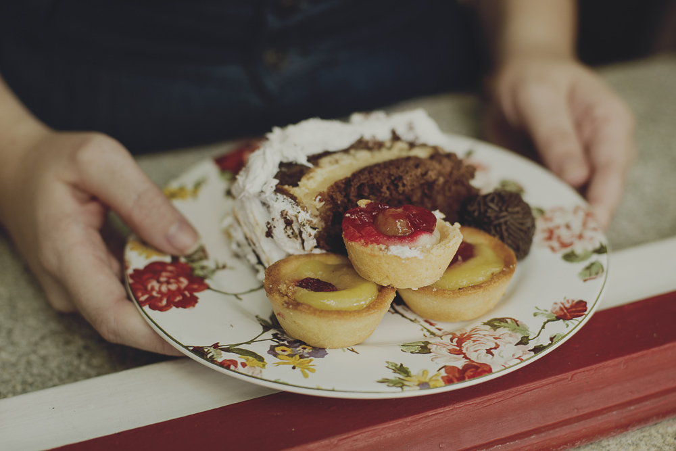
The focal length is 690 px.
how far away is the slice of cake seen at (339, 178) from the camera in this shot
(Unit: m) Answer: About 0.313 meters.
From the camera's point of view, is the golden tart crust seen at (318, 318) more than 0.2 meters away? Reply YES or NO. Answer: YES
Compare the depth of the chocolate truffle and the surface at (329, 366); which is closer to the camera? Answer: That's the surface at (329, 366).
What's the depth of the floral patterned plate seen at (402, 341) in this frame, in m? Answer: Close to 0.273 meters.
Which is farther away in this picture, the surface at (196, 349) or the surface at (323, 17)? Answer: The surface at (323, 17).
